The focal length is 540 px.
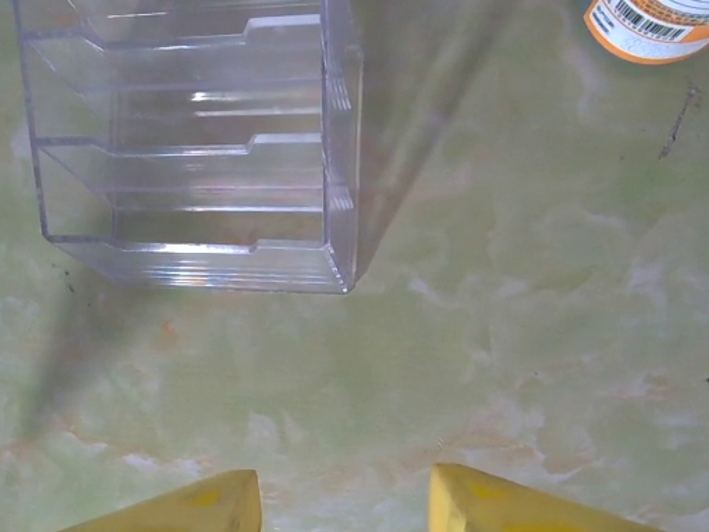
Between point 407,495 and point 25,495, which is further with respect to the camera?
point 25,495

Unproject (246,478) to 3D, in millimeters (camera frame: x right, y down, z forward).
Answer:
(-17, 34, 84)

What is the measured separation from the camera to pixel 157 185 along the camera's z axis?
0.226 meters

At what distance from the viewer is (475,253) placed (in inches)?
8.15

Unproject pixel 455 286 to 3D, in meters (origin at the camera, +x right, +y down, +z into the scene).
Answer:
(0.039, 0.008, 0.208)

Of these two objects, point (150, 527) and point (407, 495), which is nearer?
point (150, 527)

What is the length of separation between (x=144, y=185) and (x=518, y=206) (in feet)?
0.499

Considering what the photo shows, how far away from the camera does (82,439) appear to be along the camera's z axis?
234 mm

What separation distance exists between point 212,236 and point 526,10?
0.487 ft

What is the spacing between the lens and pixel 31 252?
0.236 meters

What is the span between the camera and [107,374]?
0.759 feet

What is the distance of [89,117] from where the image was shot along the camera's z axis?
0.724 ft

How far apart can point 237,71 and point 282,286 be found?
89 millimetres

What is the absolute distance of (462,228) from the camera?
0.681 feet

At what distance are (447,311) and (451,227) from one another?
0.106ft

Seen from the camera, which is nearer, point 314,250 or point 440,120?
point 314,250

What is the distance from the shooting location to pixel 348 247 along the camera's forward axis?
0.677 feet
